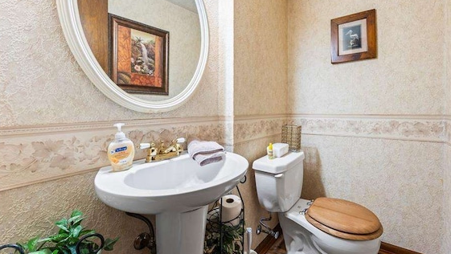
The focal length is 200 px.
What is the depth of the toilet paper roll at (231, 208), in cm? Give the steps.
Edges: (231, 194), (231, 225)
Actual size: about 15.4 cm
Apparent size = 225 - 194 = 31 px
Depth = focal length * actual size / apparent size = 200 * 15.4 / 31 = 99.4 cm
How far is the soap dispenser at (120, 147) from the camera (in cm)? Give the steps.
Edges: (118, 122), (123, 170)
Actual size: about 17.5 cm
Apparent size = sqrt((123 - 118)^2 + (170 - 122)^2) = 48 px
Depth = focal length * actual size / apparent size = 200 * 17.5 / 48 = 72.9 cm
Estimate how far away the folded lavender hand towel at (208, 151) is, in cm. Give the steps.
Edges: (187, 152), (225, 152)
Actual size: about 16.6 cm
Apparent size = 225 - 187 = 38 px
Depth = focal length * actual size / apparent size = 200 * 16.6 / 38 = 87.4 cm
